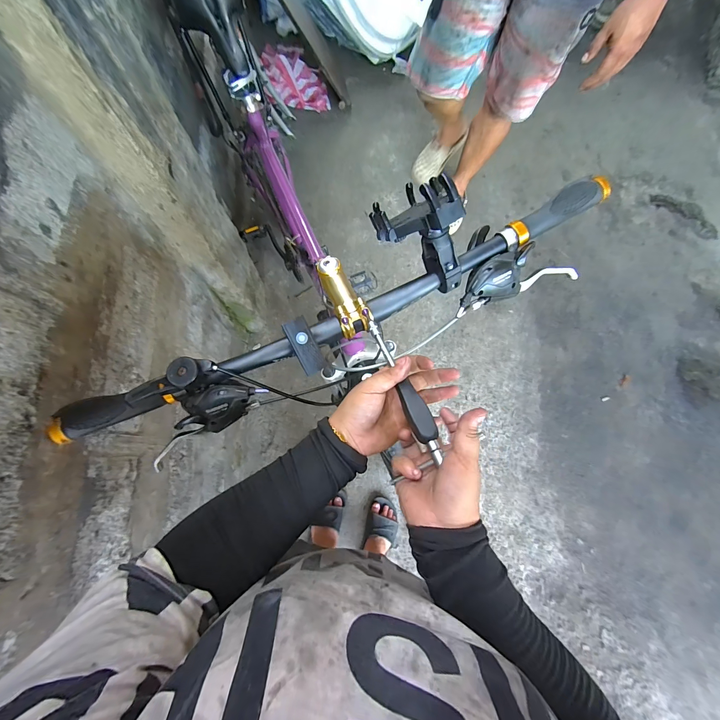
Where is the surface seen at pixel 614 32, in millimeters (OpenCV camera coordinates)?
(528, -682, 667)

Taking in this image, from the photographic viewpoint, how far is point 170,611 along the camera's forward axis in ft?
0.76

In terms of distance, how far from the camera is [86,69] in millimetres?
438

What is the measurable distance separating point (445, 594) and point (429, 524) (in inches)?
2.03

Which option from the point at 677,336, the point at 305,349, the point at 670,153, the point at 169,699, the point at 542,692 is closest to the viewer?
the point at 169,699

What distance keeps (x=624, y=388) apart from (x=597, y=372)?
0.12 metres

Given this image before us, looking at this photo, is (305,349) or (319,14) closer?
(305,349)

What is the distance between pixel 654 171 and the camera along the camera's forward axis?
163.9 cm

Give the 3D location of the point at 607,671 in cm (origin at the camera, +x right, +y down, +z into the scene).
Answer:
(84.2, 105.9, 109.3)

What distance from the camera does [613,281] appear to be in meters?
1.47

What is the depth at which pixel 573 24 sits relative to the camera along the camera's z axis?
2.625 feet

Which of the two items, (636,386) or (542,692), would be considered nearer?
(542,692)

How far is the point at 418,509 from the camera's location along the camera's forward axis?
0.29 meters

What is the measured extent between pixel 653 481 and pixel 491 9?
1.67 metres

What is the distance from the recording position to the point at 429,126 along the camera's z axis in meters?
1.63

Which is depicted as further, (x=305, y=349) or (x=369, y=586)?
(x=305, y=349)

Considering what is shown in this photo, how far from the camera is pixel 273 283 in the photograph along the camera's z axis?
141.3 cm

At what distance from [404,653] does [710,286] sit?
210.5cm

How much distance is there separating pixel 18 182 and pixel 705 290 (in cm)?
227.7

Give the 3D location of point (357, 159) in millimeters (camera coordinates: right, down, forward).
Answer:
(-14, -955, 1531)

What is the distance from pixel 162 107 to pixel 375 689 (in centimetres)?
90.0

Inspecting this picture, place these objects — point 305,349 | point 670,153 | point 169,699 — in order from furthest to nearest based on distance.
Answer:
1. point 670,153
2. point 305,349
3. point 169,699

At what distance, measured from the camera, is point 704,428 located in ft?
4.31
